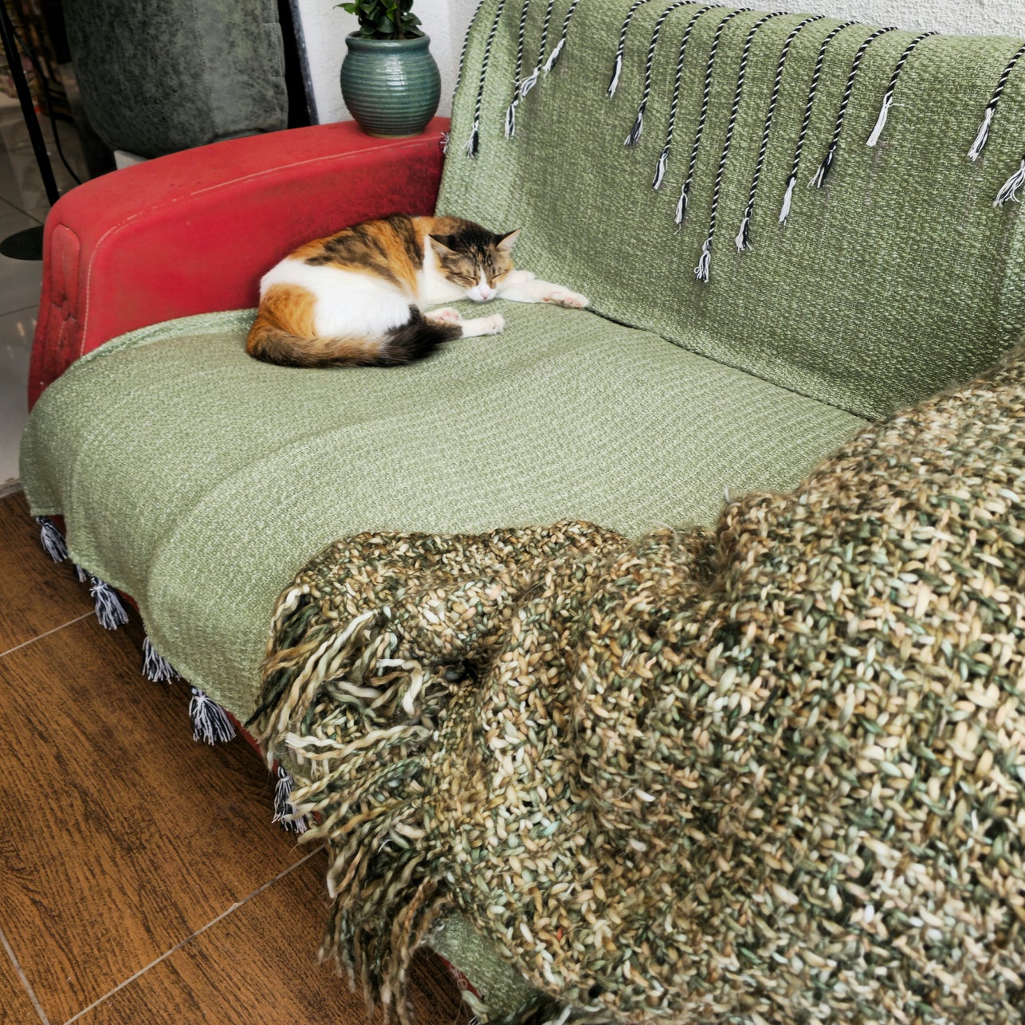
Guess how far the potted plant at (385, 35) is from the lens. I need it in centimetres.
183 cm

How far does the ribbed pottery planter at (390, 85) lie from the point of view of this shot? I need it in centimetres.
179 cm

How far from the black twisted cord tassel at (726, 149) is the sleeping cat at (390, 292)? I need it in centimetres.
48 cm

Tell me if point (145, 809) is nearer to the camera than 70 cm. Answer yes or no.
No

